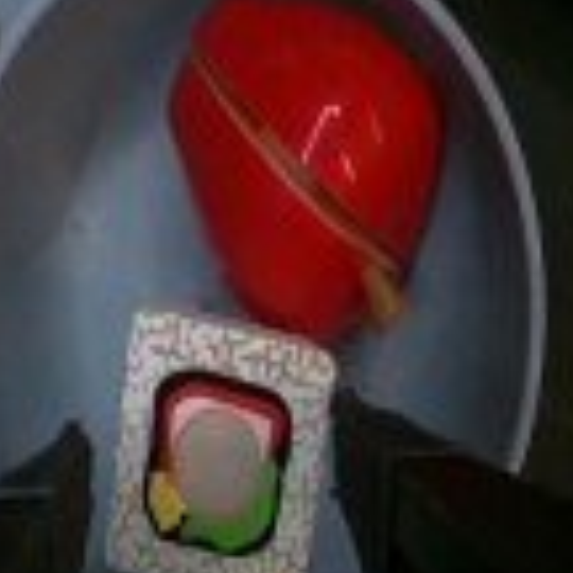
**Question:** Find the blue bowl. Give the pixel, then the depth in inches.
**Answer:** (50, 278), 8 in

